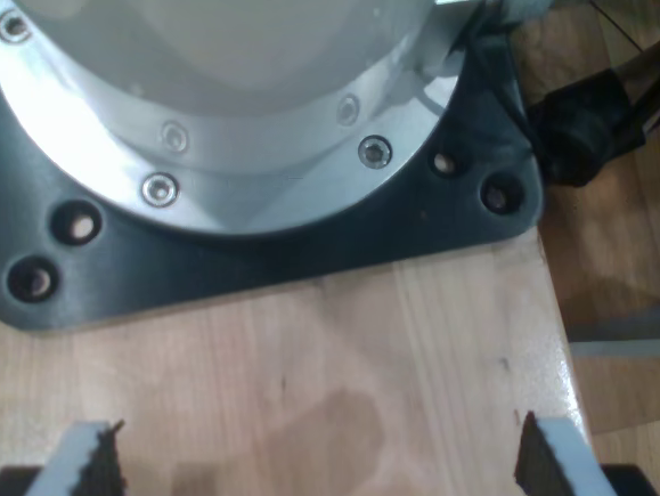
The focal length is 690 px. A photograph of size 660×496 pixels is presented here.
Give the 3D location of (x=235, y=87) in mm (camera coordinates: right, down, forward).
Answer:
(-13, -22, 95)

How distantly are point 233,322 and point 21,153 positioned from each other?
0.224 feet

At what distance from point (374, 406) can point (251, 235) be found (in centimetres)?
5.8

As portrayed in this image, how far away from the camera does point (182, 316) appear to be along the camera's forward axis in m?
0.18

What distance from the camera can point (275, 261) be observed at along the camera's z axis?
0.17 m

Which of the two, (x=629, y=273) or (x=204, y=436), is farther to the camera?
(x=629, y=273)

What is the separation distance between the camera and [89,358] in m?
0.18

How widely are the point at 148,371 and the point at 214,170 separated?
70mm

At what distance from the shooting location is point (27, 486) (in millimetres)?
112

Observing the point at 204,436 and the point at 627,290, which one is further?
the point at 627,290

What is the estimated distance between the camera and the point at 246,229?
0.17 m

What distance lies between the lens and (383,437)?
18.5 centimetres

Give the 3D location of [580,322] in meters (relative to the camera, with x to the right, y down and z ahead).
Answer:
(0.365, 0.108, 1.014)

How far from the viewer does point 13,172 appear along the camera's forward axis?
178 mm

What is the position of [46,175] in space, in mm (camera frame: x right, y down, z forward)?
(-72, -18, 178)

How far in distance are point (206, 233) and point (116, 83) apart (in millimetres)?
70

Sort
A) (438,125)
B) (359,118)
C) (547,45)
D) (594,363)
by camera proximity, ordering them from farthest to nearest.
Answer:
(547,45), (594,363), (438,125), (359,118)

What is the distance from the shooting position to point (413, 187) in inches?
6.94

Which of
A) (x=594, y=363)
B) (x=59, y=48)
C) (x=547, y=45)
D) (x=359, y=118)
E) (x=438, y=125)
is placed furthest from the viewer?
(x=547, y=45)

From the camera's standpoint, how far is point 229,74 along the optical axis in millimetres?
91

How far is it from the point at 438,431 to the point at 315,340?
0.04 metres

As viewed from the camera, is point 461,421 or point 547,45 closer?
point 461,421

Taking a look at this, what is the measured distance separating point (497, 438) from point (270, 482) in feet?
0.20
